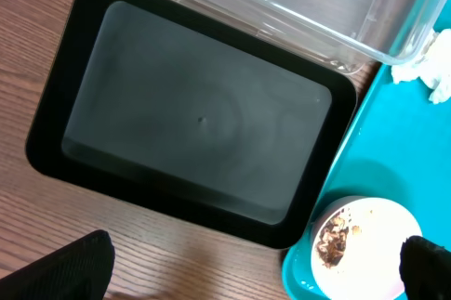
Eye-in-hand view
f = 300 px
> How far in front of the end effector tip, along its axis, is the black tray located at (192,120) in metres?
~0.222 meters.
> what move, relative to the hand itself, reaches the tissue located at (438,66)
[metres]
Right by 0.188 meters, up by 0.005 meters, forward by 0.246 meters.
> Where's the black tray relative to the claw, left or right?
Left.
